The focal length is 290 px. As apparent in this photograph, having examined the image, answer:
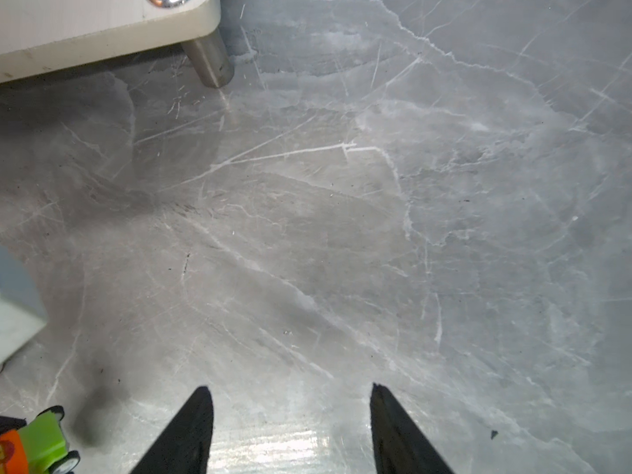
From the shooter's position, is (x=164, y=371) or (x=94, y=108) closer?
(x=164, y=371)

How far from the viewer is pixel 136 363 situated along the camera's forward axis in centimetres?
17.9

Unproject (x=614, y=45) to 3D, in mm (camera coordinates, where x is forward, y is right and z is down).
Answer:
(207, 192, -116)

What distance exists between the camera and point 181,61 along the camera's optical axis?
0.206 m

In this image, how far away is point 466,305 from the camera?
0.185 metres

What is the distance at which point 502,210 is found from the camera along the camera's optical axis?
19.2 cm

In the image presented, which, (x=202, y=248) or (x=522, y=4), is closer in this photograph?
(x=202, y=248)

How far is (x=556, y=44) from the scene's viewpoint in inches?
8.18

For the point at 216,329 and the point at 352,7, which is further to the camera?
the point at 352,7

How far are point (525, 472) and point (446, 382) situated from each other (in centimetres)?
5.7

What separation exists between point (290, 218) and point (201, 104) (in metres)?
0.102

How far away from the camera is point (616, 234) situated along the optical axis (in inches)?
7.51

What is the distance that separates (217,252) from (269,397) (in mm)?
90

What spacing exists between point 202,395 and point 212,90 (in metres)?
0.191

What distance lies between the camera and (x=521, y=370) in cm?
18.0

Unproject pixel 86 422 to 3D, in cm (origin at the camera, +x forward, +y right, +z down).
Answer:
(17.4, -14.6, 11.0)

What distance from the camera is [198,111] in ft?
0.661

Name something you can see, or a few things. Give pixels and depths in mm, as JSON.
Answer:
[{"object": "orange car", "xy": [14, 456], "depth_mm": 121}, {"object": "chrome shelf leg", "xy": [208, 58], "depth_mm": 178}]
